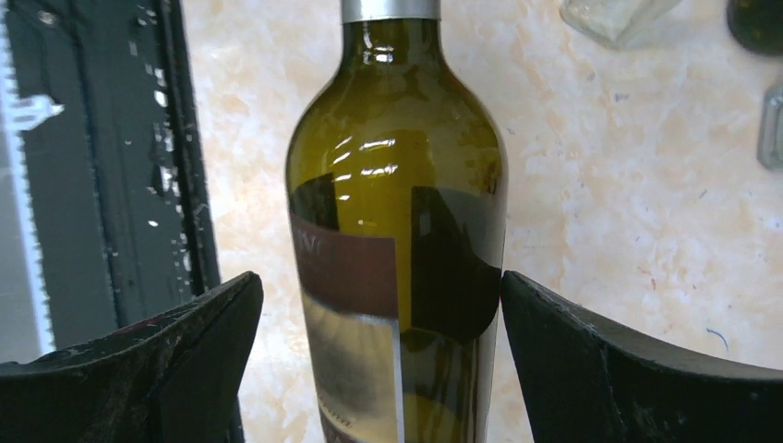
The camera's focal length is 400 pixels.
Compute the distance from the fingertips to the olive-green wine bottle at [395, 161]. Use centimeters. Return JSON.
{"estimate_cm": 5.7}
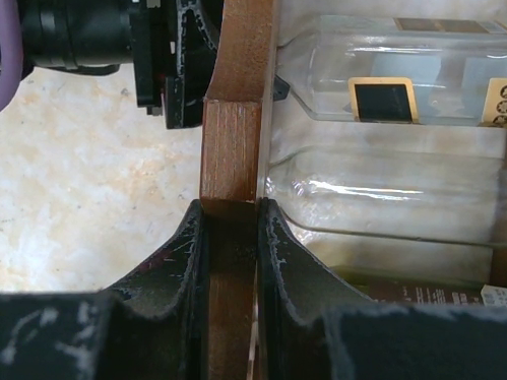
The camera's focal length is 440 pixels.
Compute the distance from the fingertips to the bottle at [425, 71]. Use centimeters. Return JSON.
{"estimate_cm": 18.8}
